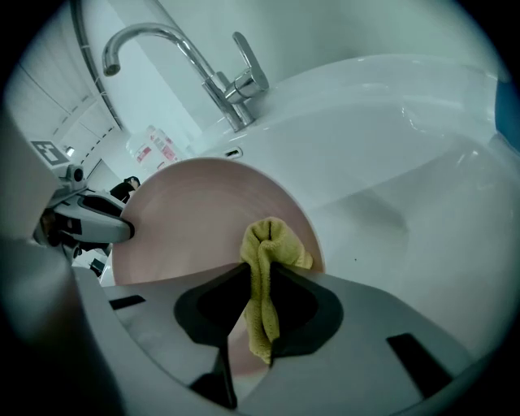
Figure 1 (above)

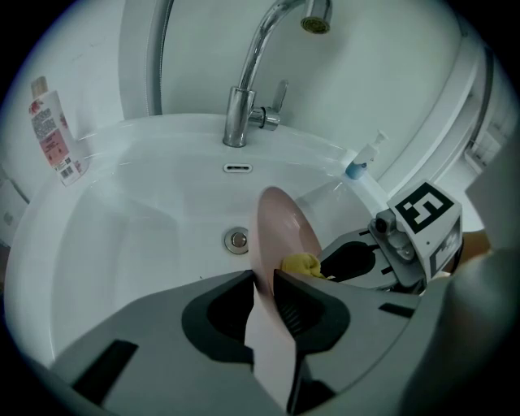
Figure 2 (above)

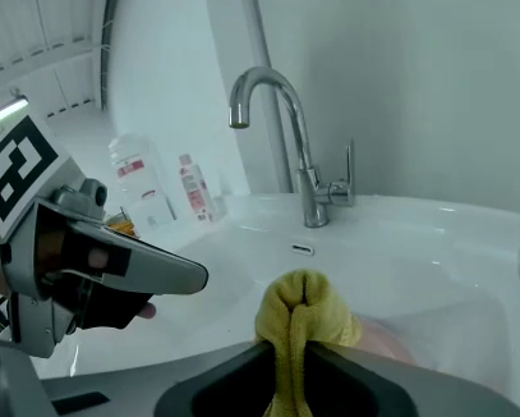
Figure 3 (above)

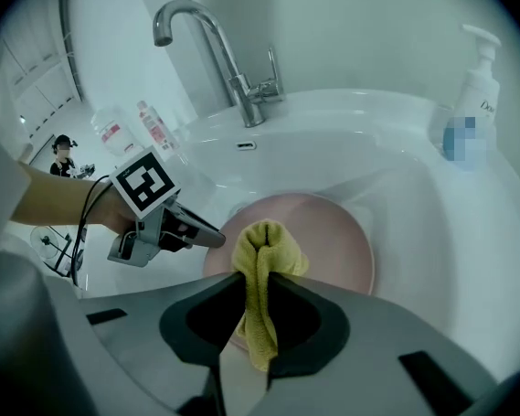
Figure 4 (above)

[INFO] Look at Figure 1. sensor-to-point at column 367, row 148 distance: 8.2 centimeters
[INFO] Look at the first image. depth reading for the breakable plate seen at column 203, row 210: 13.1 centimeters
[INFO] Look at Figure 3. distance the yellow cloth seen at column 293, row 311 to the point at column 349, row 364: 4.3 centimeters
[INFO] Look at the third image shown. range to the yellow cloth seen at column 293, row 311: 9.5 centimeters
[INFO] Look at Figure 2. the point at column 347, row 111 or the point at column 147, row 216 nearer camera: The point at column 147, row 216
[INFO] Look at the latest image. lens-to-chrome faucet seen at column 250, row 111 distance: 24.9 centimeters
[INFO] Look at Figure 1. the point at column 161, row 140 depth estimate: 35.0 centimeters
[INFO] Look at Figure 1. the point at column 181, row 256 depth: 12.5 centimeters
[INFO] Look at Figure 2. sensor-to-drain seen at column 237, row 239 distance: 26.3 centimeters
